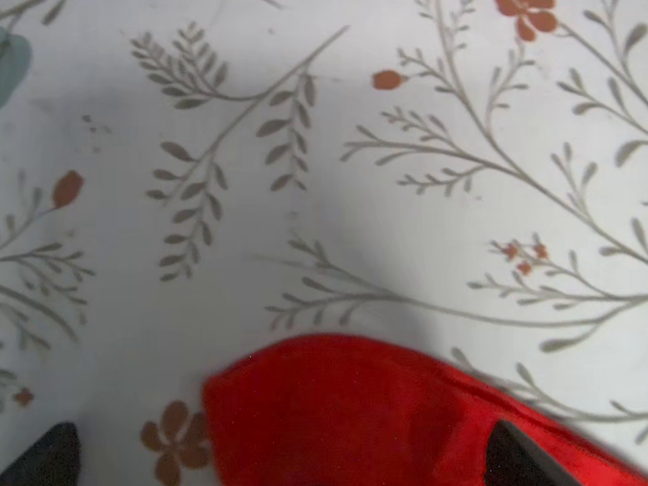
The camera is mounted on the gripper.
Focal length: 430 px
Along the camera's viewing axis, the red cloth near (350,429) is 10 centimetres out.
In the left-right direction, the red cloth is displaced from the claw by 2 centimetres to the right.
